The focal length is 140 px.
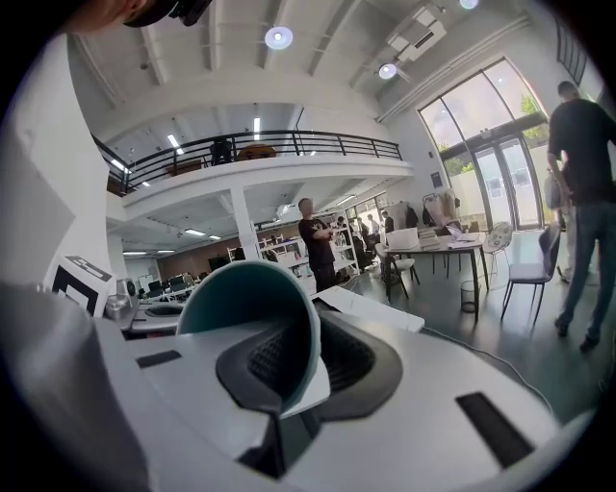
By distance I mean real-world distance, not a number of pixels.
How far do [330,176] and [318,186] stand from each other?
3.954 feet

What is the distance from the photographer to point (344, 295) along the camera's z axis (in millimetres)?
867

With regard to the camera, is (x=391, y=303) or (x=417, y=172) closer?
(x=391, y=303)

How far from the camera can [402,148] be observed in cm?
407.5

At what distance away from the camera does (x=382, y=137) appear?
415.2 centimetres

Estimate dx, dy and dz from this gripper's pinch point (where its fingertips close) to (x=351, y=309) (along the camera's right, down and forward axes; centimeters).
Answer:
(20.9, 30.1, 57.5)

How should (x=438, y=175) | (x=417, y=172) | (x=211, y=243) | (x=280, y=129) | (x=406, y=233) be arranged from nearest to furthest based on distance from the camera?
(x=406, y=233)
(x=438, y=175)
(x=417, y=172)
(x=280, y=129)
(x=211, y=243)

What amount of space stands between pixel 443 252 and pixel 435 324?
74.6 cm

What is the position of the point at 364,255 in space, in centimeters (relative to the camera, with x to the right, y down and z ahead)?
(135.0, 37.7, 361.1)

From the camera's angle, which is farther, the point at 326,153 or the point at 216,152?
the point at 326,153

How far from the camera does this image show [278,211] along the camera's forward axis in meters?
3.01

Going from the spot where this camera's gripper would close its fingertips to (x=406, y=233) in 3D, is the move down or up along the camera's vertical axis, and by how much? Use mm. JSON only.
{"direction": "up", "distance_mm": 142}

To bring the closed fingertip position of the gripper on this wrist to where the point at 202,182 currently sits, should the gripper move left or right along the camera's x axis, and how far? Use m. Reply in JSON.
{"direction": "left", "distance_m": 1.943}

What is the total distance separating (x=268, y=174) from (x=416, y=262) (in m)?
3.66

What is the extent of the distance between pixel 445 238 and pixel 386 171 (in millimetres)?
3140

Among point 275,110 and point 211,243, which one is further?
point 211,243

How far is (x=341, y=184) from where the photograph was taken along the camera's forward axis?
14.517 ft

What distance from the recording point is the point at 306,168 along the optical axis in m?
2.81

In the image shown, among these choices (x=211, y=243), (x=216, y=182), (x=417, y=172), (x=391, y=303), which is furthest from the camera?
(x=211, y=243)

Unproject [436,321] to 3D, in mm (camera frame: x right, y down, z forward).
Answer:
(1297, 846, 1114)

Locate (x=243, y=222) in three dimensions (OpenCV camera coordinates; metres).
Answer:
(-1.200, -0.316, 2.366)

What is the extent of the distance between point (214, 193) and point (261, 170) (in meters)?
0.97

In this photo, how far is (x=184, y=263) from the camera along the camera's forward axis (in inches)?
205.59

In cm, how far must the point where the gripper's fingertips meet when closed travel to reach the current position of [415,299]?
221.6

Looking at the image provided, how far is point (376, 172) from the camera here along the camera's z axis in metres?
3.47

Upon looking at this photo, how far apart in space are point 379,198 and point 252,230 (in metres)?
5.29

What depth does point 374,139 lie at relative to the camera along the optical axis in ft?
12.38
